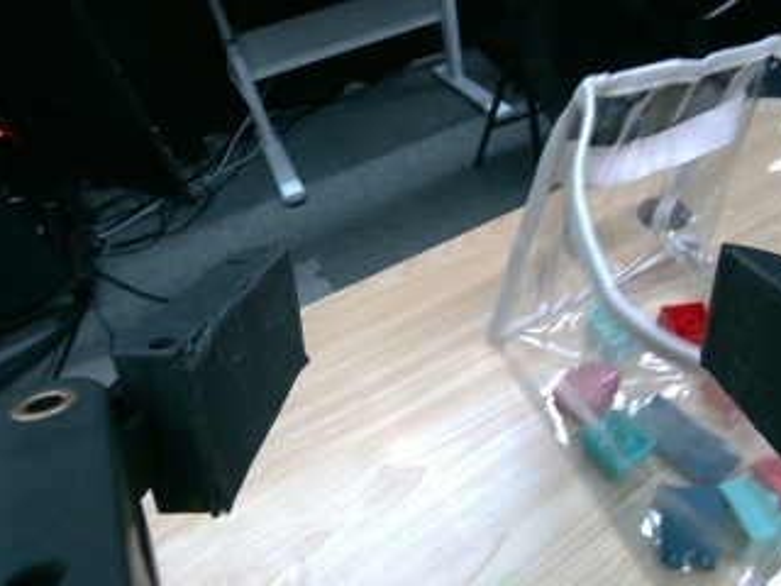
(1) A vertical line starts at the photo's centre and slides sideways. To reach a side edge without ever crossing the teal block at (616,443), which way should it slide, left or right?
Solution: Left
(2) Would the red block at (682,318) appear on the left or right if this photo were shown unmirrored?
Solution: Right
